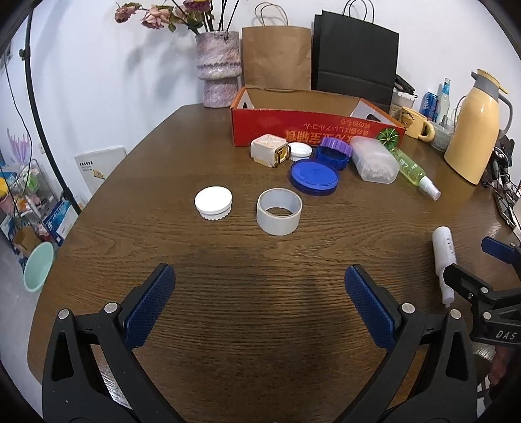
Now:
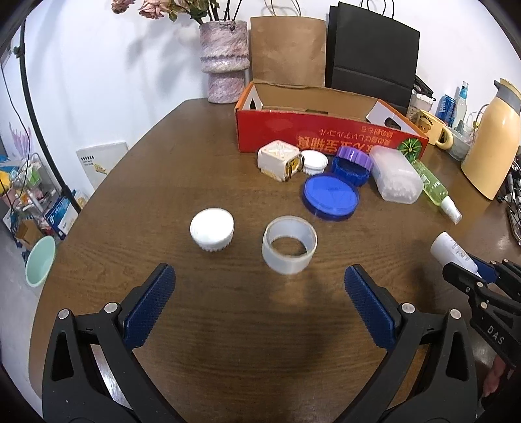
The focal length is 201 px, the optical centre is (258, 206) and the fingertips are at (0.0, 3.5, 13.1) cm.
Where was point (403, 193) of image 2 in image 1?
[382, 174]
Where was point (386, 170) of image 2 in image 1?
[364, 155]
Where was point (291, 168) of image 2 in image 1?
[279, 155]
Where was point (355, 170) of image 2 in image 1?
[336, 156]
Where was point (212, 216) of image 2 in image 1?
[212, 192]
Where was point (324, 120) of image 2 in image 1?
[307, 116]
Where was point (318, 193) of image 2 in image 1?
[304, 173]
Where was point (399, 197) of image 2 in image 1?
[378, 177]
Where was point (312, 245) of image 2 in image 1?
[298, 208]
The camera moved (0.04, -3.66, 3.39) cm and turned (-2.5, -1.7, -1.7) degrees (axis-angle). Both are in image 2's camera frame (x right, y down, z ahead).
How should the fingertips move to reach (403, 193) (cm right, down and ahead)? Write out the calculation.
Match in image 1: (382, 174)
Lens distortion: too large to triangulate
Estimated depth ≈ 21.2 cm
Right of the camera ≈ 19.0 cm
Down from the camera ≈ -1.7 cm
From the fingertips = (right, down, depth) − fingertips = (19.0, -1.7, 21.2) − (0.0, 3.5, 13.1) = (19.0, -5.2, 8.1) cm
Between the fingers? no
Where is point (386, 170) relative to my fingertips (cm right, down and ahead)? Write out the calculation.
Match in image 1: (364, 155)
Lens distortion: too large to triangulate
Estimated depth ≈ 21.3 cm
Right of the camera ≈ 16.0 cm
Down from the camera ≈ -4.5 cm
From the fingertips = (right, down, depth) − fingertips = (16.0, -4.5, 21.3) − (0.0, 3.5, 13.1) = (16.0, -8.0, 8.2) cm
Between the fingers? no
